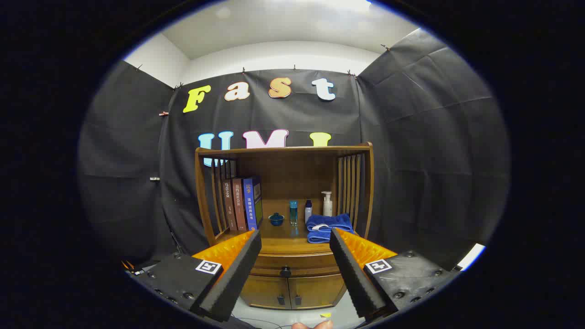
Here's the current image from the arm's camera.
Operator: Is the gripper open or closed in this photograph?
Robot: It is open.
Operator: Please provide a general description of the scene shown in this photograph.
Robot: A wooden cabinet with an open shelf stands before black cloth hung as a backdrop, with colourful cut-out letters above it. The shelf holds several thick books, a few small bottles and containers, and a folded blue cloth. Two dark gripper jaws bearing black-and-white markers extend towards the cabinet from the lower part of the view.
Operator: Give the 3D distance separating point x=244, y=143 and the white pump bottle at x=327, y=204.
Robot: about 77.9 cm
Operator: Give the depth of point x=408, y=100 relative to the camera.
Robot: about 65.4 cm
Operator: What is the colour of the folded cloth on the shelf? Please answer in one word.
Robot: Blue
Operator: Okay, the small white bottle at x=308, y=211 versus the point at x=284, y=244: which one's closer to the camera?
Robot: the point at x=284, y=244
